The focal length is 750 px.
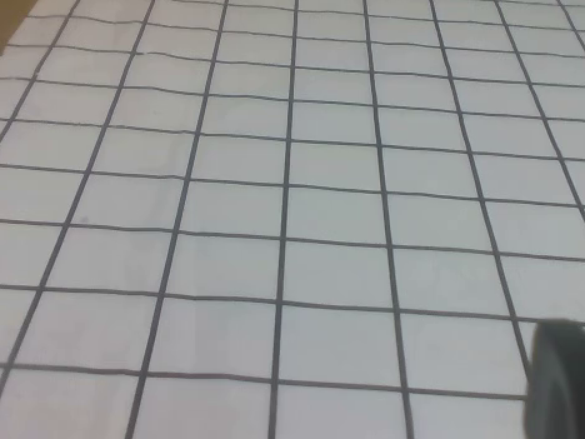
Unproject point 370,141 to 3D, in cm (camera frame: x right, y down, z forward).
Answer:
(4.1, -4.1, 39.9)

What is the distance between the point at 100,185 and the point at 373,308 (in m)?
0.143

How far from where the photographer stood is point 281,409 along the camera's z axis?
0.268 metres

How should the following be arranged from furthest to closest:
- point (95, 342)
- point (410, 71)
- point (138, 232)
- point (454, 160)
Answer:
point (410, 71) → point (454, 160) → point (138, 232) → point (95, 342)

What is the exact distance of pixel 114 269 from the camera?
31.6 cm

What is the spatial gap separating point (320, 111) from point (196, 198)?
100 millimetres

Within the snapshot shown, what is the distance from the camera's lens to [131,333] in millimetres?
290

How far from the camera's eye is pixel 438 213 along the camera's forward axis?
357mm

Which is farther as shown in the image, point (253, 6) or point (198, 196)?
point (253, 6)

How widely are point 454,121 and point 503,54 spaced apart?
9.3 cm

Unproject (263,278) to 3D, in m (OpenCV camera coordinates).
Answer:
(-0.012, 0.025, 0.317)

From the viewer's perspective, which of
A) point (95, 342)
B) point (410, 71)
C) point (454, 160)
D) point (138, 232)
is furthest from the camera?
point (410, 71)

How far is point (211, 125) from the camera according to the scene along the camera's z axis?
401 mm

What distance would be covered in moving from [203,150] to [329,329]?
0.131 metres

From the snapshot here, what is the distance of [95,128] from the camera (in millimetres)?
393

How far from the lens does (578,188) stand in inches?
14.92

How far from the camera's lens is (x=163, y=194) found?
35.5cm

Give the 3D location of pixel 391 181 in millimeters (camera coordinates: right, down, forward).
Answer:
(49, -19, 374)

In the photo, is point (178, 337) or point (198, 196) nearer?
point (178, 337)

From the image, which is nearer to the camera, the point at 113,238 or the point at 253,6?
the point at 113,238

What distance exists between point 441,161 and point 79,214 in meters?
0.182

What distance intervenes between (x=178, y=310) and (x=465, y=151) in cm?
18.2

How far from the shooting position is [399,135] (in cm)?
40.5
